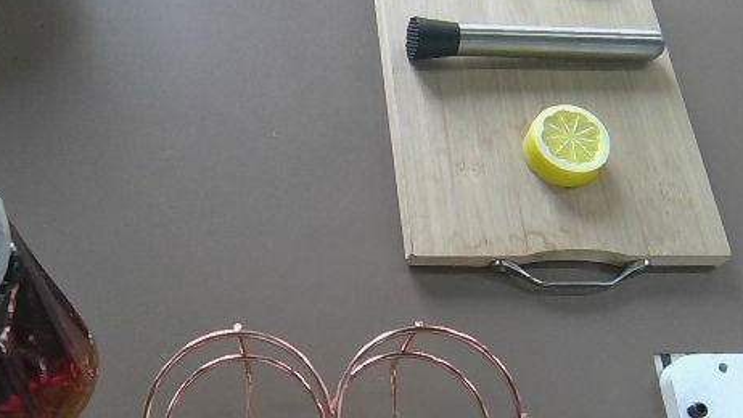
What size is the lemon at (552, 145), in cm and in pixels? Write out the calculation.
Actual span ~ 6.1 cm
Edge pixels: (523, 145), (608, 145)
Apparent span = 608 - 523 = 85 px
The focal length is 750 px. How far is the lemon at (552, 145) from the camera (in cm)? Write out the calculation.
Depth = focal length * actual span / apparent span = 750 * 6.1 / 85 = 53.8 cm
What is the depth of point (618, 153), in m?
0.576
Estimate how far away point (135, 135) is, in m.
0.551
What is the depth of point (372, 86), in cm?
59.0
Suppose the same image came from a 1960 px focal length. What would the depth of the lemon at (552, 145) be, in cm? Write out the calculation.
Depth = focal length * actual span / apparent span = 1960 * 6.1 / 85 = 140.7 cm
